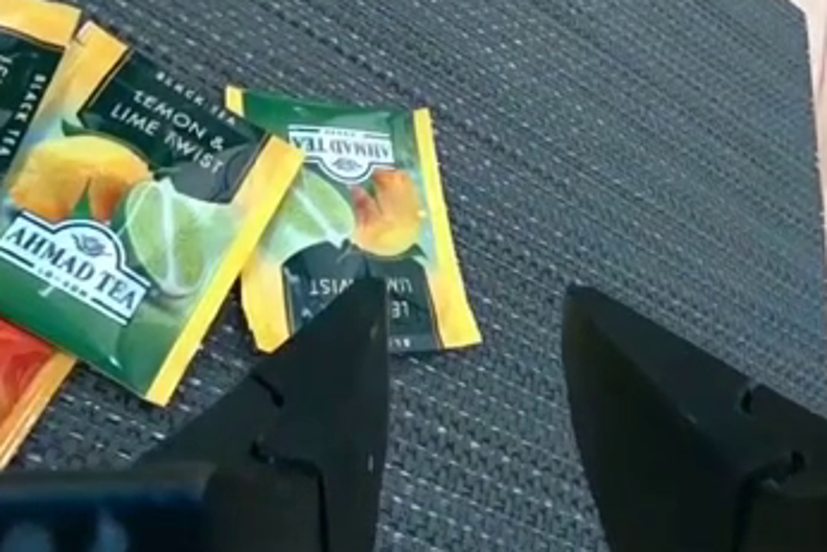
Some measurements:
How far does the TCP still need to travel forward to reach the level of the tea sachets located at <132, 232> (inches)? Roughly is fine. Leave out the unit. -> 3
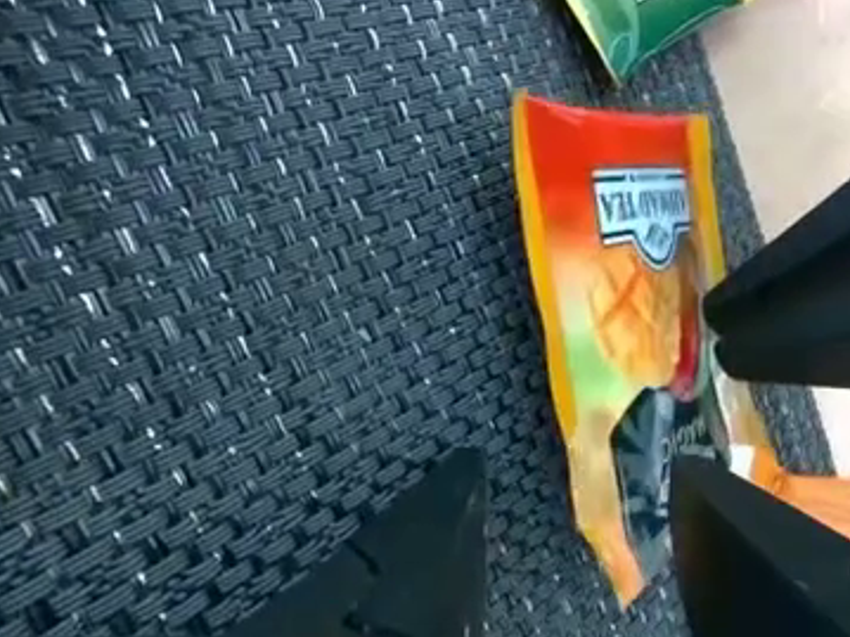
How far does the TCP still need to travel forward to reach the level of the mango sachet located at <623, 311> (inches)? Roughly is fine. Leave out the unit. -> 1
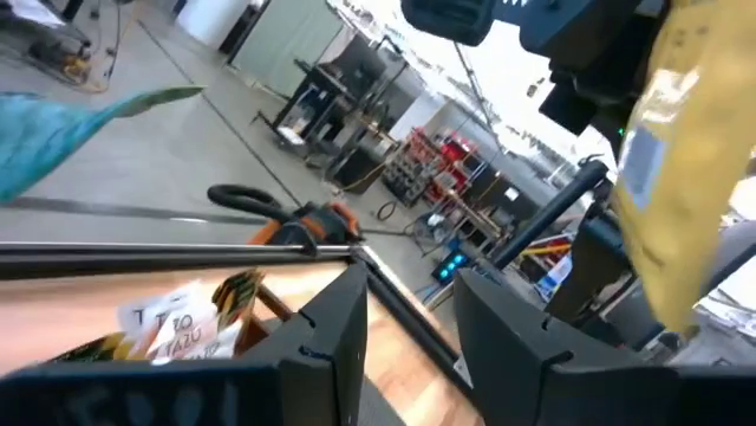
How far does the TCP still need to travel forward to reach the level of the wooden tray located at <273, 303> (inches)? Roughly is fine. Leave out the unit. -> 9
